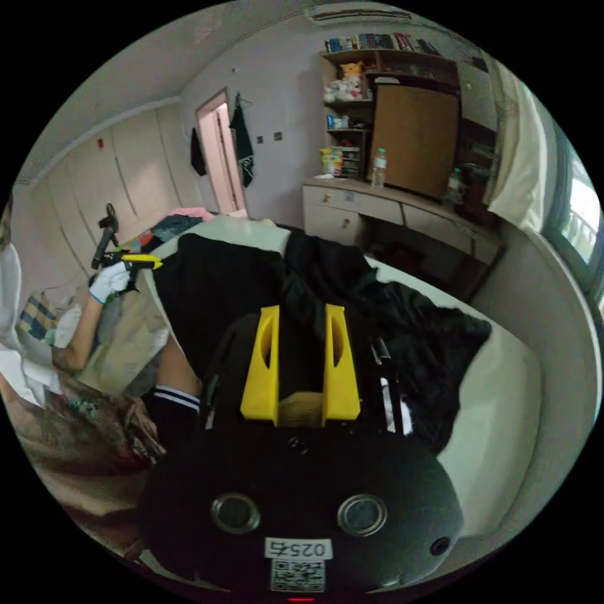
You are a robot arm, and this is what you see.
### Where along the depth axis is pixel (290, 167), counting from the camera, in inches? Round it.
64 inches.

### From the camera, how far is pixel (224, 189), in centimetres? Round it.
265 centimetres.

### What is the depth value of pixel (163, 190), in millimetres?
2189 millimetres.

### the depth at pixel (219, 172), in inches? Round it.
93 inches.

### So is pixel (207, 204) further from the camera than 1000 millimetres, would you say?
Yes.

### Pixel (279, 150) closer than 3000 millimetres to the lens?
Yes.

